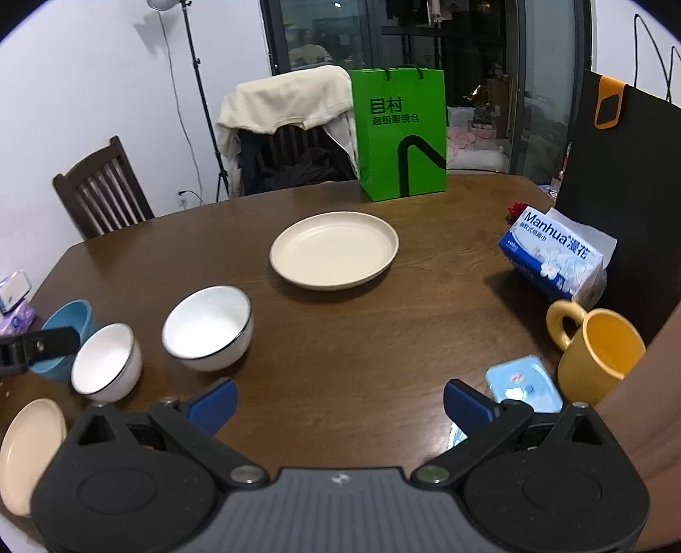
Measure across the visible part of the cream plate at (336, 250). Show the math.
Real span: about 19.4 cm
Edges: (270, 251), (396, 251)
Span in pixels = 396 - 270 = 126 px
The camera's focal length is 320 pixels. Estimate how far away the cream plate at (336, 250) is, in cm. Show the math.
Depth = focal length * real span / span in pixels = 320 * 19.4 / 126 = 49.3 cm
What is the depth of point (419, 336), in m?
0.37
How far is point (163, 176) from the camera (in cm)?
134.6
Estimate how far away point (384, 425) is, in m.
0.30
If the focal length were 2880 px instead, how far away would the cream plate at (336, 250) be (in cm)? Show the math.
Depth = focal length * real span / span in pixels = 2880 * 19.4 / 126 = 443.4 cm
